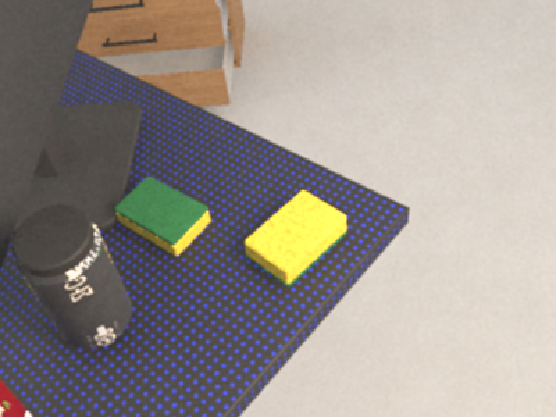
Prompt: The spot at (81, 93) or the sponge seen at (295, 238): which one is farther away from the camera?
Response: the spot at (81, 93)

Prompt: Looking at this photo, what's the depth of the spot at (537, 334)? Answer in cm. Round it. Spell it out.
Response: one hundred forty centimetres

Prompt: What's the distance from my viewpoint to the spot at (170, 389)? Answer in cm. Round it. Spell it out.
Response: sixty-two centimetres

